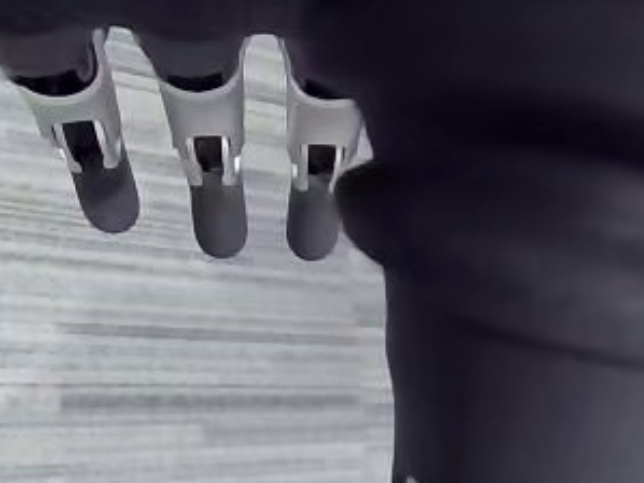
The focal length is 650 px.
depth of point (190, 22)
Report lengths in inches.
3.6 inches.

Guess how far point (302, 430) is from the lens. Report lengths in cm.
71.0 centimetres.

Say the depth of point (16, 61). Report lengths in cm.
11.8 centimetres.

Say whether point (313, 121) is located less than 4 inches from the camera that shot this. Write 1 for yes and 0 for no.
0

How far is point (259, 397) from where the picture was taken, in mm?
700 millimetres.

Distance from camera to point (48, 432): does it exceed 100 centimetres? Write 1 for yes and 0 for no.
0

